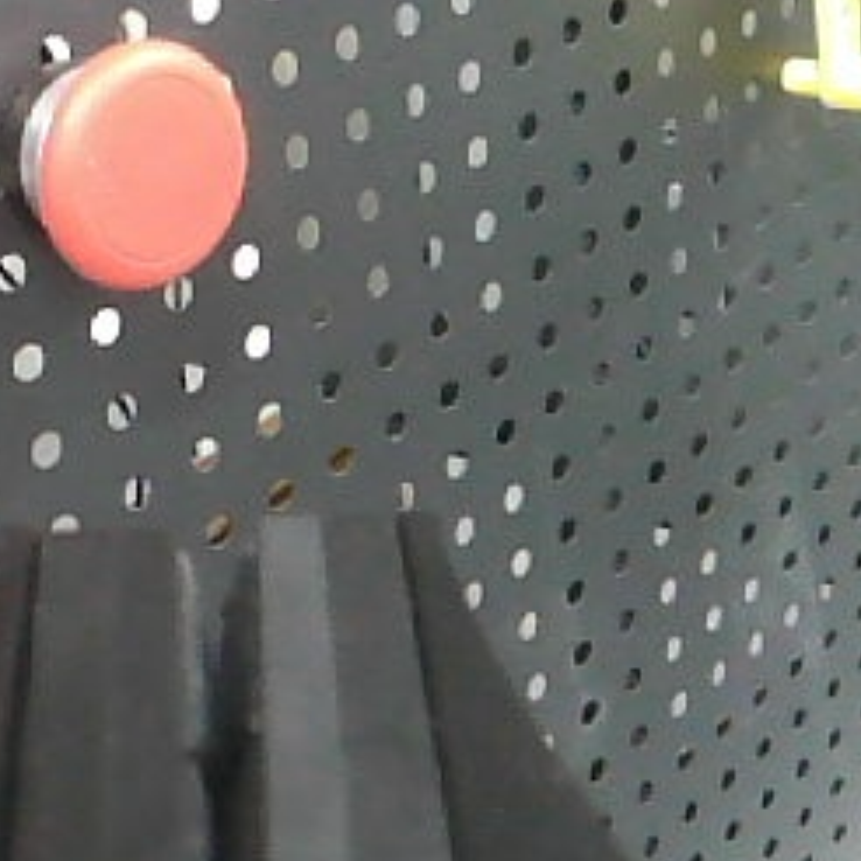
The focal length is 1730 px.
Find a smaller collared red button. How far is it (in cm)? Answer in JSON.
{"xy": [138, 162], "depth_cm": 25.5}
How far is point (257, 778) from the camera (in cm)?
8.6
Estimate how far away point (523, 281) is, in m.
0.367
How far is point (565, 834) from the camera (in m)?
0.081
